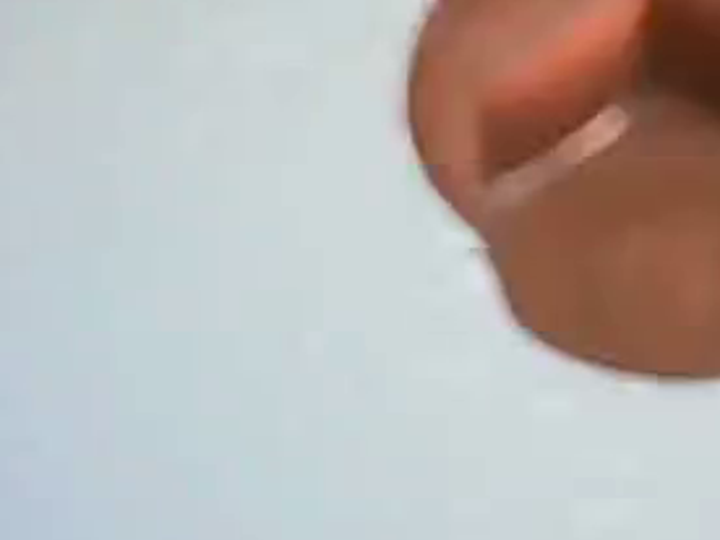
1. Distance of pixel (228,455) from the lens?
0.242 m.
2. What's the distance from my viewpoint to pixel (90,238)?
0.245 m.
3. Report the point-to-point distance between pixel (230,463) and pixel (118,58).
0.091 m.
4. Is the separation between pixel (324,439) and the camera under 0.4 m?
Yep.
5. How much distance lies between pixel (324,439) and pixel (90,238), point to point?
0.064 m.
